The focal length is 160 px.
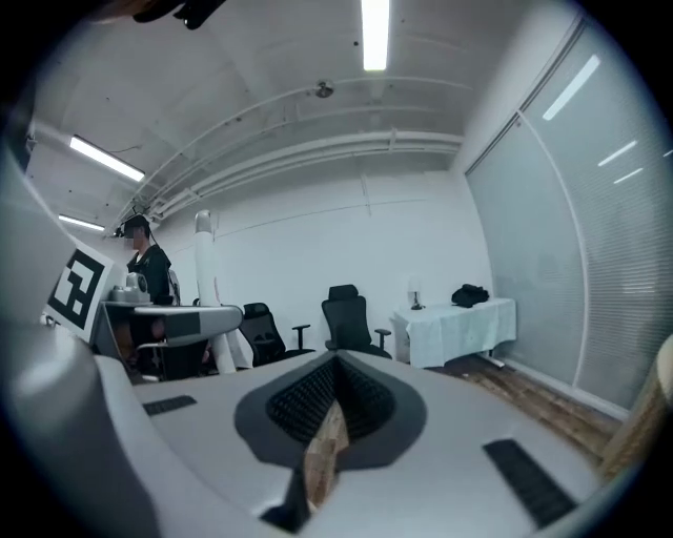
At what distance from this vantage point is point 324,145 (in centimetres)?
153.4

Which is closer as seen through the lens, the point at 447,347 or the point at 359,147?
the point at 447,347

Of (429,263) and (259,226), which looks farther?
(259,226)

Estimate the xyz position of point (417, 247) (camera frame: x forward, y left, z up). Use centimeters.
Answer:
(184.5, -100.5, 30.3)

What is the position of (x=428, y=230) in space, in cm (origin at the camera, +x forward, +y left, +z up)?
(185.0, -117.3, 53.0)

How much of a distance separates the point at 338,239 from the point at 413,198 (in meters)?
1.184

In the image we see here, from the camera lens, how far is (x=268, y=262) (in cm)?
201.6

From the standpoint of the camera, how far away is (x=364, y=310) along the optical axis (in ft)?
5.828

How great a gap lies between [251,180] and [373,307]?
2316 millimetres

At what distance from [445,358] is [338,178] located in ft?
8.154

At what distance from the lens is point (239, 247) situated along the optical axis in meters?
2.095

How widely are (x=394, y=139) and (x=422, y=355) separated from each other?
2268 millimetres

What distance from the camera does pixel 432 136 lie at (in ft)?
4.502

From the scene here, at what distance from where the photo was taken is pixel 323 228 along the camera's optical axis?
199.1 centimetres

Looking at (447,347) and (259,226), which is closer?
(447,347)

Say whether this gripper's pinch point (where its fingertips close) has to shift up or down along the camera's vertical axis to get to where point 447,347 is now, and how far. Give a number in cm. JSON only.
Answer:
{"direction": "down", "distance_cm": 60.9}

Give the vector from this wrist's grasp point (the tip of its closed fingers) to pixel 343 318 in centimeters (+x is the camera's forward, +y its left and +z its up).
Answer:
(158.8, -7.1, -46.6)

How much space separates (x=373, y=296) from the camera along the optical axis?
1845 millimetres

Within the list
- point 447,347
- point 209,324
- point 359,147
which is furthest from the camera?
point 359,147

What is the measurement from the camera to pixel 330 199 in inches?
80.01

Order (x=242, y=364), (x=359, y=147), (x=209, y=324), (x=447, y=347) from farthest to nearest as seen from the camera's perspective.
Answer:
1. (x=242, y=364)
2. (x=359, y=147)
3. (x=447, y=347)
4. (x=209, y=324)

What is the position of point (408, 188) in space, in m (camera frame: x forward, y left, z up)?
(1.941, -0.982, 1.151)

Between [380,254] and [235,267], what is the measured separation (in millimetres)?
2015

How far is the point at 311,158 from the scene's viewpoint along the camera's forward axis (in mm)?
1675

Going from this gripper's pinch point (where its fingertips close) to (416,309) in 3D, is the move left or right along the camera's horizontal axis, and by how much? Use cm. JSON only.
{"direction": "right", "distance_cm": 90.9}

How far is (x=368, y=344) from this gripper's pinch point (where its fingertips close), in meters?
1.750

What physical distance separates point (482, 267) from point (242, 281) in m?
3.215
